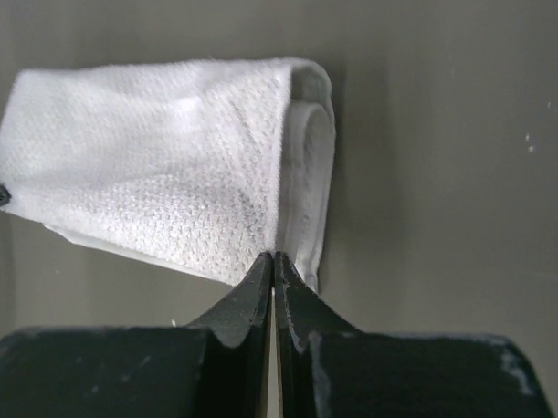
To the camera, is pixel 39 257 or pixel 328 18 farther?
pixel 39 257

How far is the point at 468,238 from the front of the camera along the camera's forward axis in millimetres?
169

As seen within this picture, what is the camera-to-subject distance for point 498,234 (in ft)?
0.54

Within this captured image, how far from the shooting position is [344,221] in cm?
19.7

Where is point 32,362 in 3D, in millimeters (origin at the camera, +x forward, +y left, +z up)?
(32, 23, -14)

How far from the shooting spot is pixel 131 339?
1.34 inches

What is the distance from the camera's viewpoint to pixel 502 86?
158 millimetres

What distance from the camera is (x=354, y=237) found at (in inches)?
7.68

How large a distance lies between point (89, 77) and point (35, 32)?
0.420 feet

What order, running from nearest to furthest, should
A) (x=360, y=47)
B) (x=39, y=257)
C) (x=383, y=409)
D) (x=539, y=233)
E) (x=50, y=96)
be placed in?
1. (x=383, y=409)
2. (x=539, y=233)
3. (x=360, y=47)
4. (x=50, y=96)
5. (x=39, y=257)

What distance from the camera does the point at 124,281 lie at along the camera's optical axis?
0.28 metres

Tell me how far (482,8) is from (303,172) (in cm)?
10.9

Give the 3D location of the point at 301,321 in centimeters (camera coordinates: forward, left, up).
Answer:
(8.0, -0.5, -2.5)

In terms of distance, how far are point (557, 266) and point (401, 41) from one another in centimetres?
12.7

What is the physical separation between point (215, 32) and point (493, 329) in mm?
229

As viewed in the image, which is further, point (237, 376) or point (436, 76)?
point (436, 76)

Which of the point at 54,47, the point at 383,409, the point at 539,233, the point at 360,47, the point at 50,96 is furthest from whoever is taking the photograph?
the point at 54,47

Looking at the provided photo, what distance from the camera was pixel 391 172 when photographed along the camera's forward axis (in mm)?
184

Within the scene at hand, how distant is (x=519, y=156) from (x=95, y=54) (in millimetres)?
295

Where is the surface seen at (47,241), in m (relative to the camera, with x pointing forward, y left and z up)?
(0.327, 0.212, -0.030)

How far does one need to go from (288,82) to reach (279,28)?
0.213ft

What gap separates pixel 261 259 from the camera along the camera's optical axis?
0.13 m

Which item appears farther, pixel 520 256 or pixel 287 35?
pixel 287 35
